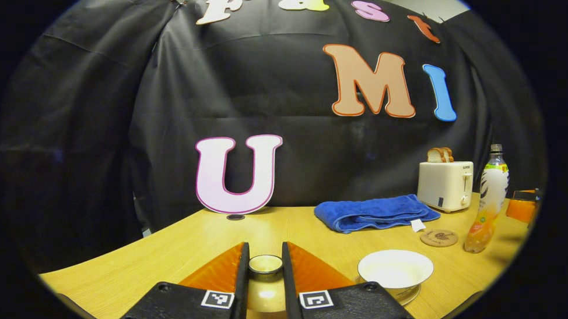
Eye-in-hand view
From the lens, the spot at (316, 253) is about 310 millimetres away.
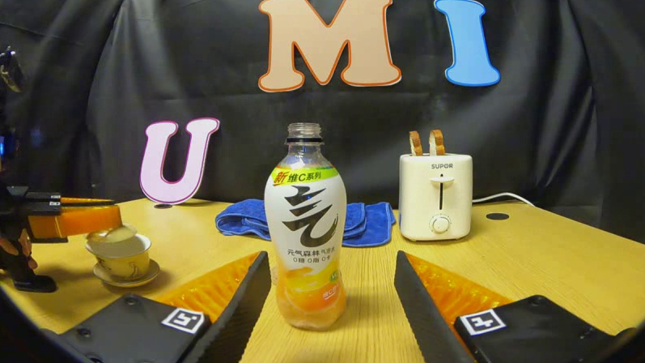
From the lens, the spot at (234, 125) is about 763 millimetres away.
